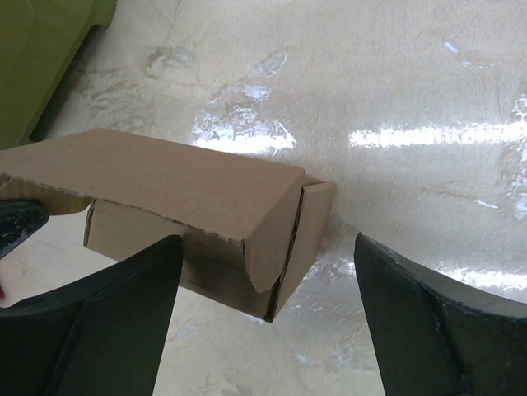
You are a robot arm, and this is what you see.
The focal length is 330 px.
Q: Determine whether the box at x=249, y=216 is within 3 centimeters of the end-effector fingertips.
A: No.
